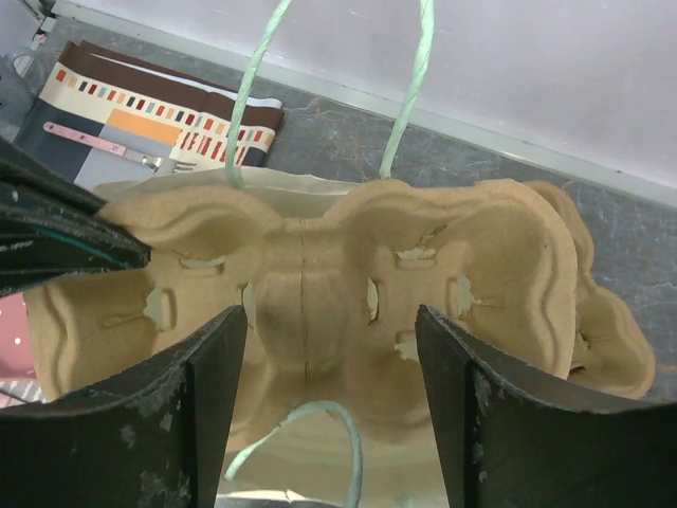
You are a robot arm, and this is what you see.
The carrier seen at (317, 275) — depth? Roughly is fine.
roughly 0.16 metres
